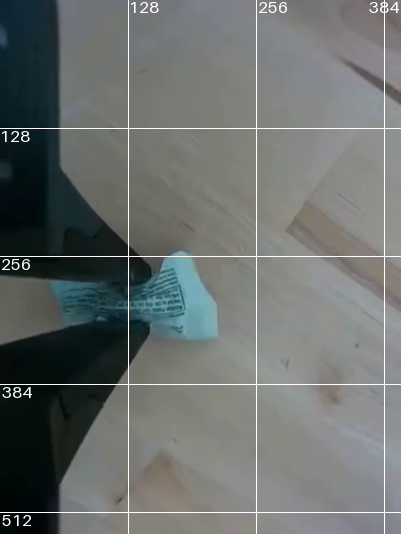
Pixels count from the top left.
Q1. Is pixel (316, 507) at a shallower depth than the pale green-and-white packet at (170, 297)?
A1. no

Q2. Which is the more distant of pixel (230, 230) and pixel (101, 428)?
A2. pixel (101, 428)

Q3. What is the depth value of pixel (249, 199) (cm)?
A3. 10.3

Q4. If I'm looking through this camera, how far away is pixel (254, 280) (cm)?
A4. 10.9

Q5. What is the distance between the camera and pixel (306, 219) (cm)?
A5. 10.3

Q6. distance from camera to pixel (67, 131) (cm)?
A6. 10.3

